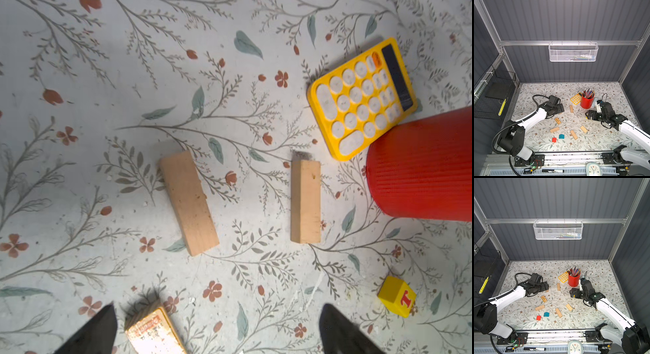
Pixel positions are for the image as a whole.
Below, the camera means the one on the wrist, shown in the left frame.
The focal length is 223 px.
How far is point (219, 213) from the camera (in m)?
0.197
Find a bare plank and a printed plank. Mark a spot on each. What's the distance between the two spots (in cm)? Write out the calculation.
Bare plank: pixel (188, 202), depth ≈ 17.3 cm
Printed plank: pixel (159, 346), depth ≈ 16.3 cm
Gap in the image plane ≈ 10.0 cm
Depth gap = 17.3 - 16.3 = 1.0 cm
Straight-line distance = √(gap in the image plane² + depth gap²) = √(10.0² + 1.0²) = 10.0 cm
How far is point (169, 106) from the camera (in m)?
0.184
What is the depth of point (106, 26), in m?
0.168
